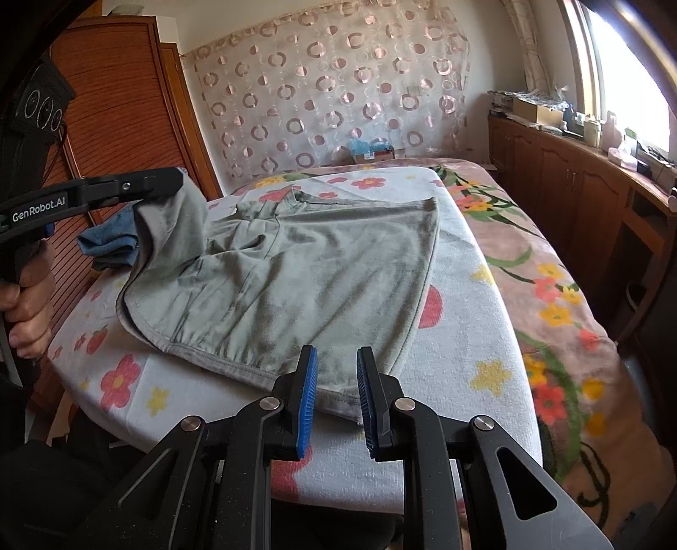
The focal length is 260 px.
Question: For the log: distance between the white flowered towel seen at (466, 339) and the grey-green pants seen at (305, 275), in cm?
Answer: 14.4

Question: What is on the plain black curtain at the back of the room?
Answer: The curtain isn't black; it's pale with a ring pattern.

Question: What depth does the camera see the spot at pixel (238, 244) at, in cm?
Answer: 30.0

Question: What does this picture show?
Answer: Two black grippers are at work around a grey-green cloth item spread on a flowered sheet in a room.

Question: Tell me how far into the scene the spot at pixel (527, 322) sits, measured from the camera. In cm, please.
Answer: 42.5

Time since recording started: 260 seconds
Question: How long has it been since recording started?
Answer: 260 seconds

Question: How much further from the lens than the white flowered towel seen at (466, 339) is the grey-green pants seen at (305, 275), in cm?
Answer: 8.0

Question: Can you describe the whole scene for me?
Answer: A grey-green piece of clothing or cloth lies on a white sheet with a flower pattern, and a black gripper on the left holds one corner of it up. Another gripper with two jaws points in from the bottom edge. Behind are a patterned curtain, wooden doors on the left, and a cluttered wooden cabinet by a window on the right.

